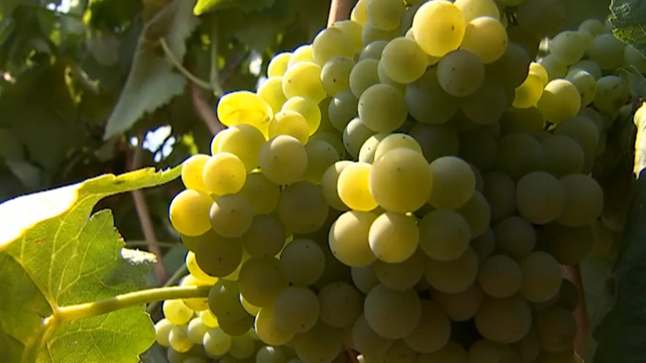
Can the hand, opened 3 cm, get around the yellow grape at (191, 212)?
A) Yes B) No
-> A
